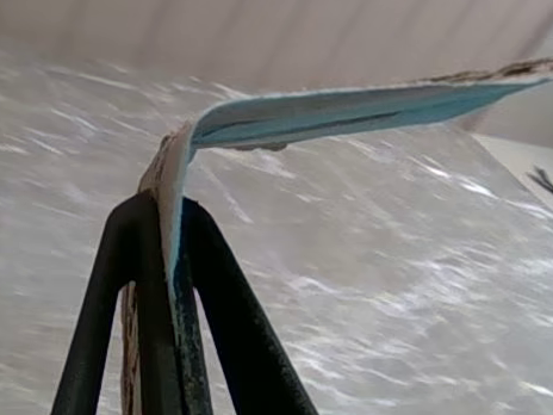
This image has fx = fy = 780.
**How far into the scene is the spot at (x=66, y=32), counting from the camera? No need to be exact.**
27 inches

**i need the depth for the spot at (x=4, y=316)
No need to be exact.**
16 inches

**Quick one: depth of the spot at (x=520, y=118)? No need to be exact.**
46 inches

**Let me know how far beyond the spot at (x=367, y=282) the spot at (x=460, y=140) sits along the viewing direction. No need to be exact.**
17 inches

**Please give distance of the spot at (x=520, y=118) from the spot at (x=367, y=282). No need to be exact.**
24 inches

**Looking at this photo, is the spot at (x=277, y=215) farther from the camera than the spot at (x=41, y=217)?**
yes

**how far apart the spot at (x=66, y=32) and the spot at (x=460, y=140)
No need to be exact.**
22 inches

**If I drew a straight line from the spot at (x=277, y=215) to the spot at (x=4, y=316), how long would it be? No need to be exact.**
12 inches

